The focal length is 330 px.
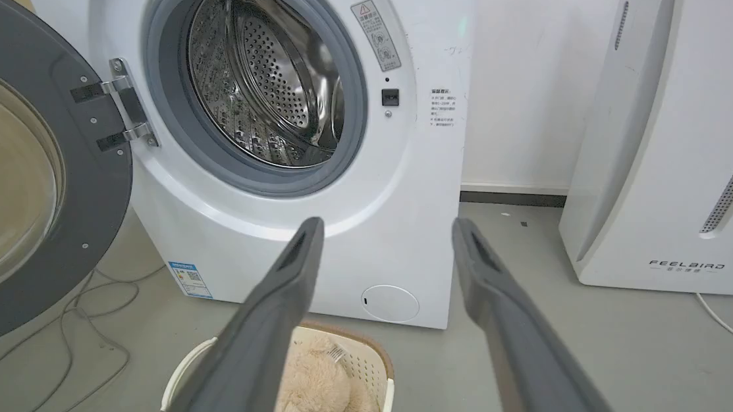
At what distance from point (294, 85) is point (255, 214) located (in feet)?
1.28

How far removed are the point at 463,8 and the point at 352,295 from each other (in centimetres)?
50.2

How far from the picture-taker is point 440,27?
347mm

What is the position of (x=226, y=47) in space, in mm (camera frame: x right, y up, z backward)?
(-299, 338, -701)

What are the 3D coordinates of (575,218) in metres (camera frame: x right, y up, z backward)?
(0.488, -0.028, -0.732)

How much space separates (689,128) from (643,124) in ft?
0.20

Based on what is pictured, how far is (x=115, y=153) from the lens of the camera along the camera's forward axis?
50.8 cm

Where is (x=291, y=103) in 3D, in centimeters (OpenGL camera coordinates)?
(-19.1, 26.4, -84.0)

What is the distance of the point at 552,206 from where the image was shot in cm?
97.6

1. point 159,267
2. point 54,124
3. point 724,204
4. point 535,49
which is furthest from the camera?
point 159,267

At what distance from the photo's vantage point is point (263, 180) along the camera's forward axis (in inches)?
22.17

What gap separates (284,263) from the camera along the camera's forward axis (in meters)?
0.09

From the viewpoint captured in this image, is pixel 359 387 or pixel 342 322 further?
pixel 342 322

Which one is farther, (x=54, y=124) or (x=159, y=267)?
(x=159, y=267)

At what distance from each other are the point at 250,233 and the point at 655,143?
70.3 centimetres

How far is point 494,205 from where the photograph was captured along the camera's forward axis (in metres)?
1.02

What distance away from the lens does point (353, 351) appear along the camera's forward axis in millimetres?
519

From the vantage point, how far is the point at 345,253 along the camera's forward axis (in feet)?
1.88

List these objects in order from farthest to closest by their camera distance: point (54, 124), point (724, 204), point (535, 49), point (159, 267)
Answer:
point (159, 267) → point (535, 49) → point (724, 204) → point (54, 124)

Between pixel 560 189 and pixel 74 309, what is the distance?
135.9 cm

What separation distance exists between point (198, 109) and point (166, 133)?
0.221ft

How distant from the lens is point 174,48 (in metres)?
0.49

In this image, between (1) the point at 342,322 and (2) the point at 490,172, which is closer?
(1) the point at 342,322
